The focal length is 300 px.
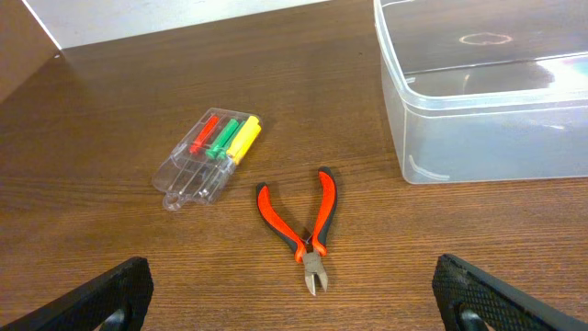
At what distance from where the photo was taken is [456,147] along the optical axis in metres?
0.194

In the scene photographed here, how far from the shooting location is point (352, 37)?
43.2 centimetres

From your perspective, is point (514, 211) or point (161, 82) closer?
point (514, 211)

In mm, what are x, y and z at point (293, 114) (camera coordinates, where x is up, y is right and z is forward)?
(60, -1, 343)

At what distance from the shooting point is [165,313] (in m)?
0.220

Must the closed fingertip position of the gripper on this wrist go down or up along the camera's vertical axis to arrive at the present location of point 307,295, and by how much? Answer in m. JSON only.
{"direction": "down", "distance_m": 0.057}

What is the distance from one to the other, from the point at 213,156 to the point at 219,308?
14.7 centimetres

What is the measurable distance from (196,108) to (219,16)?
0.909 ft

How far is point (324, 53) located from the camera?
416 mm

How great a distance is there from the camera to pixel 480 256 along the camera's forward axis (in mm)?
205

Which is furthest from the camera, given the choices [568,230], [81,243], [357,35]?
[357,35]

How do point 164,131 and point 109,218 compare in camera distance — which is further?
point 164,131

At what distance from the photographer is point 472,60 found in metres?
0.325

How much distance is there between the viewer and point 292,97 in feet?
1.195

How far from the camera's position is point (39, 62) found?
1.961ft

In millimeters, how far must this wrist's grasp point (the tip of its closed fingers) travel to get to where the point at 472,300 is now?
51

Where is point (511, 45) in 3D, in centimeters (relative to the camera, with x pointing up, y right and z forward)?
(12.7, 22.7, 31.0)

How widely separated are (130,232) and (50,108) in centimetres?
33.9

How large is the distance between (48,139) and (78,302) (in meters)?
0.456

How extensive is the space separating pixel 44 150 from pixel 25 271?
0.628ft

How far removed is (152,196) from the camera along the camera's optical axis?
30.0 cm

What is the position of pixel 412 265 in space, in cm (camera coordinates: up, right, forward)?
(-7.0, 8.3, 21.0)

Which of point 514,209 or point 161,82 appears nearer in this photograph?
point 514,209

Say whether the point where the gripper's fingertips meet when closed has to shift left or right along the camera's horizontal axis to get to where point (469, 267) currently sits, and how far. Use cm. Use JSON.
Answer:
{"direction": "right", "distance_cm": 4.9}

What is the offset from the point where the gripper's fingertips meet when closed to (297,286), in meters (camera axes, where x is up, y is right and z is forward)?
(-0.053, 0.003, 0.120)

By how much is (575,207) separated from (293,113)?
0.259m

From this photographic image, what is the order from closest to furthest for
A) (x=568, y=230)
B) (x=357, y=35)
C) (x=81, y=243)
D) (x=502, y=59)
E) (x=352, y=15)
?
(x=568, y=230) < (x=81, y=243) < (x=502, y=59) < (x=357, y=35) < (x=352, y=15)
